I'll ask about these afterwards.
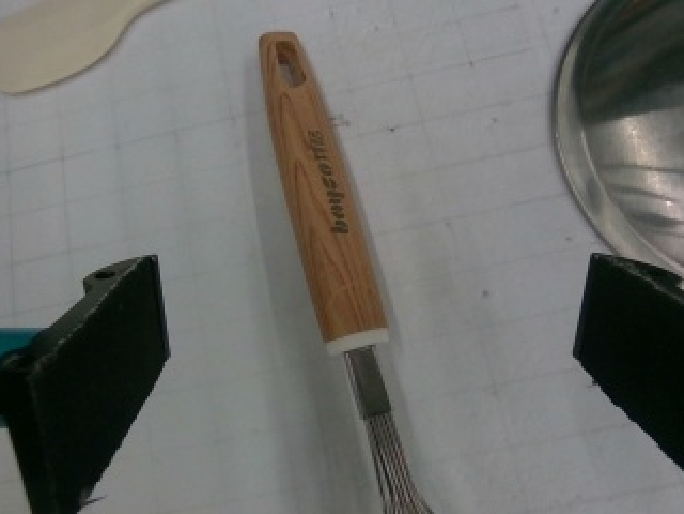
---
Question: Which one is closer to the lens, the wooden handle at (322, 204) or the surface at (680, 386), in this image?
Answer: surface at (680, 386)

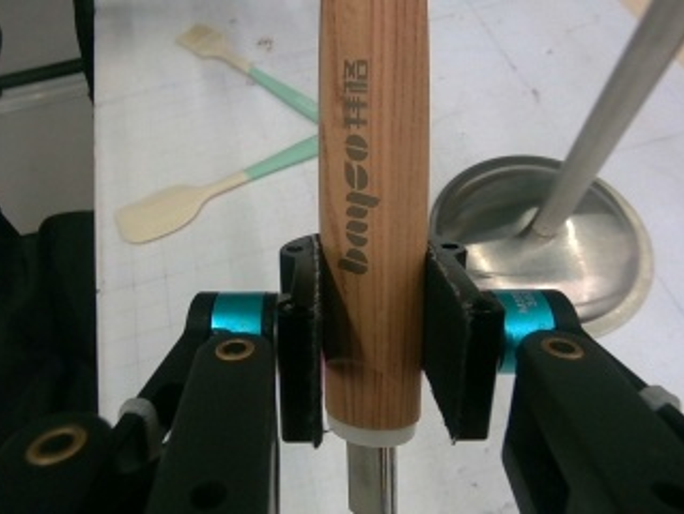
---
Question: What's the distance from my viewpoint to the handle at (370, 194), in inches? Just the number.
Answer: 3.4

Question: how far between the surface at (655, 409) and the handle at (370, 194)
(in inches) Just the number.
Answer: 2.1

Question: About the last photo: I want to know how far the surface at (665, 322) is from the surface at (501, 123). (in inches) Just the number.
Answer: 7.4

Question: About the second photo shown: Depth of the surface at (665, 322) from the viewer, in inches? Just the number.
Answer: 11.7

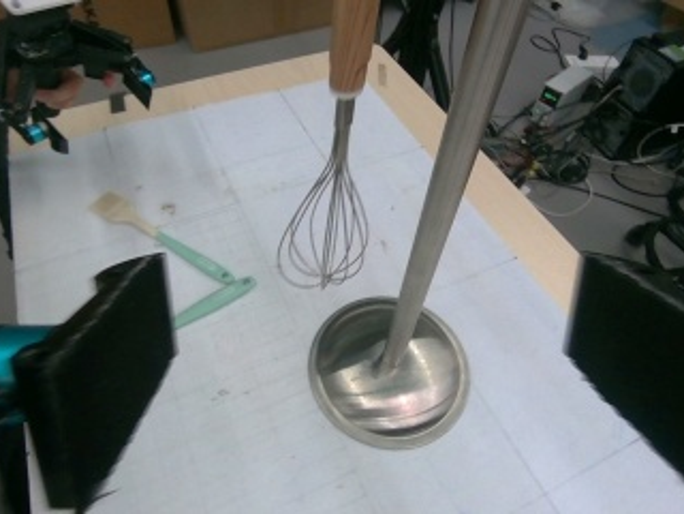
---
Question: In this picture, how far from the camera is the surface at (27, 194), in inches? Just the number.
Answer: 21.0

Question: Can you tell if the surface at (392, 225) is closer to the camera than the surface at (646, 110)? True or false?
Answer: True.

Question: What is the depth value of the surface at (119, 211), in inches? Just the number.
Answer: 20.5

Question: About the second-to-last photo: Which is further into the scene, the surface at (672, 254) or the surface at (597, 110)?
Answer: surface at (672, 254)

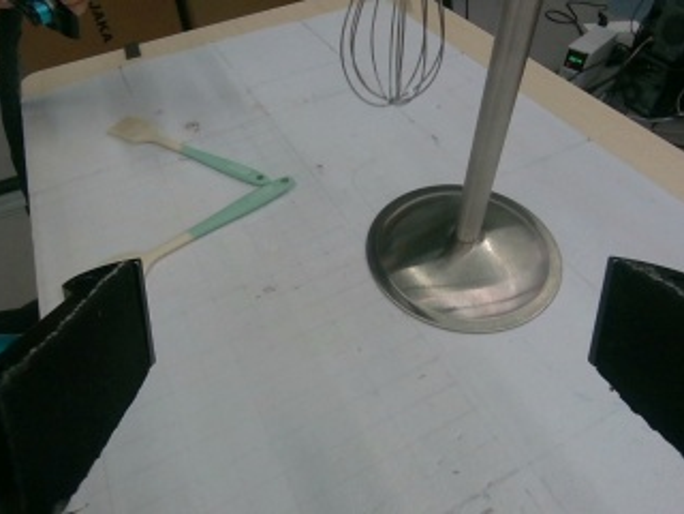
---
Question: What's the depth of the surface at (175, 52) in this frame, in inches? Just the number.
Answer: 23.3

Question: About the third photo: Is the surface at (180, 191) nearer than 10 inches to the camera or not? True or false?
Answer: False.

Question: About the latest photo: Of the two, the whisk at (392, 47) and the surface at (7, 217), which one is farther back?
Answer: surface at (7, 217)

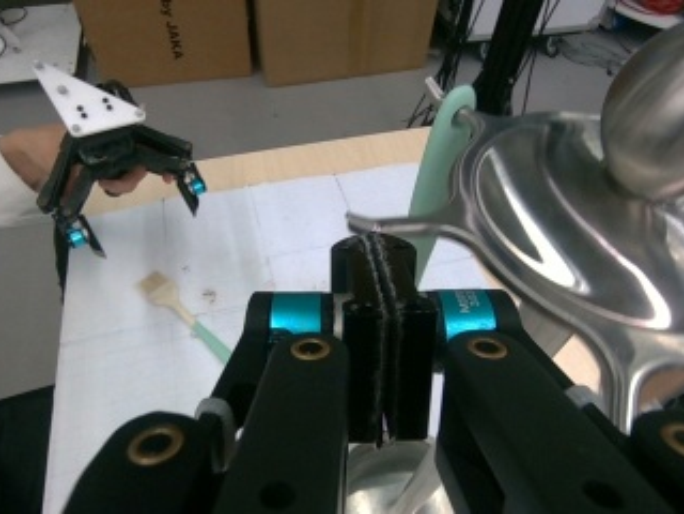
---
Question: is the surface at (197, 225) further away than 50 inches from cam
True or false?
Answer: False.

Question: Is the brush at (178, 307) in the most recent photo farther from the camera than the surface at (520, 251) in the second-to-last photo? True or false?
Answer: True.

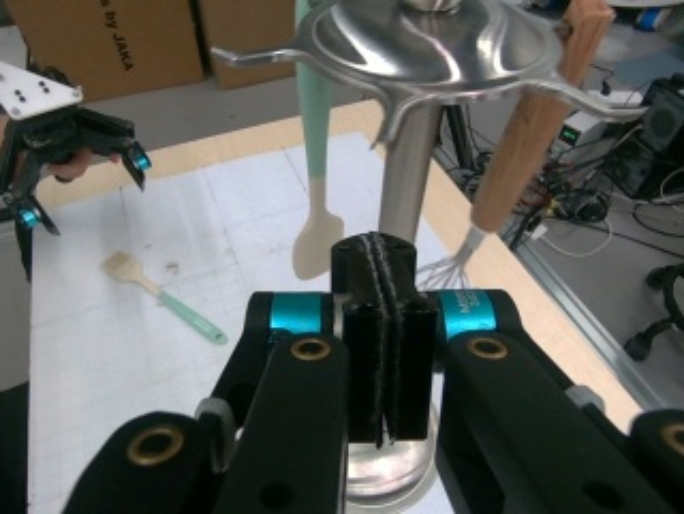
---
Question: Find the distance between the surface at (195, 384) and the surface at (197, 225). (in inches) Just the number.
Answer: 9.0

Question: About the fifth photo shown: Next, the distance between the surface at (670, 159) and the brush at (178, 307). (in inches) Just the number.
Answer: 20.3

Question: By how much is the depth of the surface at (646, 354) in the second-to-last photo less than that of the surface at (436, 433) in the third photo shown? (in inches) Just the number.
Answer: 12.1

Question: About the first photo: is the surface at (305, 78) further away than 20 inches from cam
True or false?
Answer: False.

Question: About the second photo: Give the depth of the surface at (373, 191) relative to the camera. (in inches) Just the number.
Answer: 3.4

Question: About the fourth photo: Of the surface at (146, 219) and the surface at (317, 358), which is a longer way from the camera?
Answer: surface at (146, 219)

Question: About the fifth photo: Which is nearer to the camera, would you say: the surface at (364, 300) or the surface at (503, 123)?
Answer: surface at (364, 300)

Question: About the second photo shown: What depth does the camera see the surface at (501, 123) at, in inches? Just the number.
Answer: 15.1

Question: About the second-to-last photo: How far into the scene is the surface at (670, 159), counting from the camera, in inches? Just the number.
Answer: 3.7

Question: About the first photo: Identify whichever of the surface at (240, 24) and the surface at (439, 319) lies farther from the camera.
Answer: surface at (240, 24)

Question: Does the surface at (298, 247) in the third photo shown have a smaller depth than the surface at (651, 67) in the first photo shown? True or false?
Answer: False.

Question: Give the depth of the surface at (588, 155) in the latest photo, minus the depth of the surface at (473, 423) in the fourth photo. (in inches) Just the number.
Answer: 55.1

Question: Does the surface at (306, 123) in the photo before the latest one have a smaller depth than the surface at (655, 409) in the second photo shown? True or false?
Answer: False.

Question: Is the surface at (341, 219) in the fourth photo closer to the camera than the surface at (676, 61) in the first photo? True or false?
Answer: False.

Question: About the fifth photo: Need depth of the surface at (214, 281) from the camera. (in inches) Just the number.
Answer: 22.2

